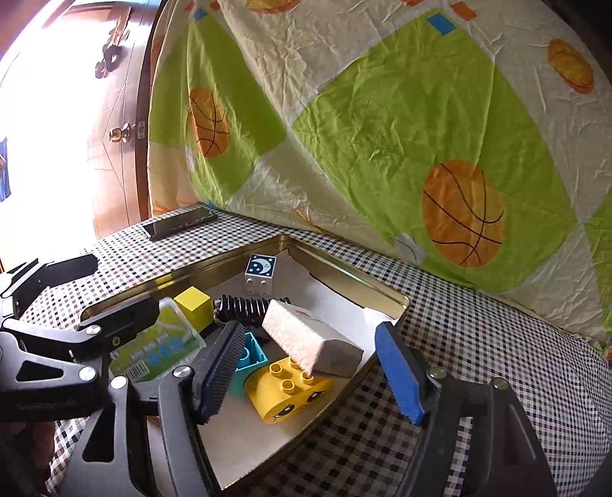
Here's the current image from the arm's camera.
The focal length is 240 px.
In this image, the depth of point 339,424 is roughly 15.9 cm.
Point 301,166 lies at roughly 39.6 cm from the camera.
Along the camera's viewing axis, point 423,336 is 25.8 cm out.
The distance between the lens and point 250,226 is 46.2 cm.
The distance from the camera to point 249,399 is 16.3 cm.
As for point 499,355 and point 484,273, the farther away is point 484,273.
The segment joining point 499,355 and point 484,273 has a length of 14.3 cm.
